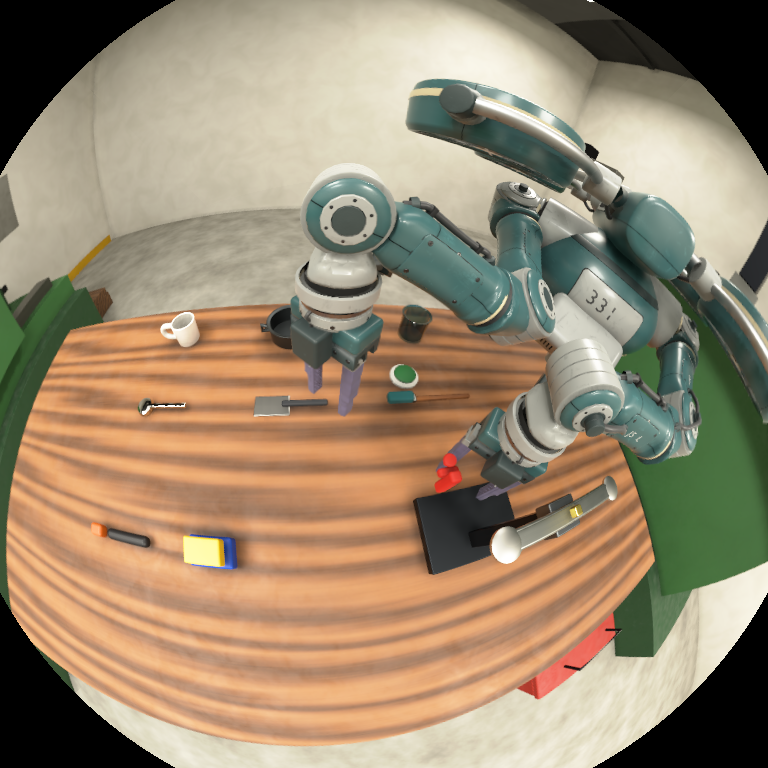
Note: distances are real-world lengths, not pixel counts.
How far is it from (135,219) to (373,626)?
4931mm

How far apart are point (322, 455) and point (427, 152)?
387.8 centimetres

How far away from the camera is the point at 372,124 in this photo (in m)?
2.105

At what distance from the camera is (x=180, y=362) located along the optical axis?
39.0cm

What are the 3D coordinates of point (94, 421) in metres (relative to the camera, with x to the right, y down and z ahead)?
(-0.538, 0.070, 0.270)

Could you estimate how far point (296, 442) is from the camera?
361mm

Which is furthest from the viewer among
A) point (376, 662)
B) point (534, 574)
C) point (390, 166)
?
point (390, 166)

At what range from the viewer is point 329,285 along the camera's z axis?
16.8 centimetres

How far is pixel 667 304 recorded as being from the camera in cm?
23.4

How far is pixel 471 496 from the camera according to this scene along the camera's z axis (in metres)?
0.343

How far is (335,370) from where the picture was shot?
45.1 centimetres

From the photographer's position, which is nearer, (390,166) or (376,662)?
(376,662)

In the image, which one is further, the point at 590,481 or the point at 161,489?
the point at 590,481

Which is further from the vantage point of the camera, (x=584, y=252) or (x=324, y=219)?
(x=584, y=252)

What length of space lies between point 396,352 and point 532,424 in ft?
1.120

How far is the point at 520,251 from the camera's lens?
0.886 ft

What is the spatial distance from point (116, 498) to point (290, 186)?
147.63 inches

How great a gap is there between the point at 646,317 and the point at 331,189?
1.434 ft

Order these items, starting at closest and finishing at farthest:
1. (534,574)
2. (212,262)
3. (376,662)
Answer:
(376,662) → (534,574) → (212,262)

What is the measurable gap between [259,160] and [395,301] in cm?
275.2

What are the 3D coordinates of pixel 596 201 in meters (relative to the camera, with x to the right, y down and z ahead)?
(0.423, -0.363, 0.310)

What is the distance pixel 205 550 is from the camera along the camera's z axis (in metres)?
0.206

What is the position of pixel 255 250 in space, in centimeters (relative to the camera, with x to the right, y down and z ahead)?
(-122.0, -126.7, 207.3)
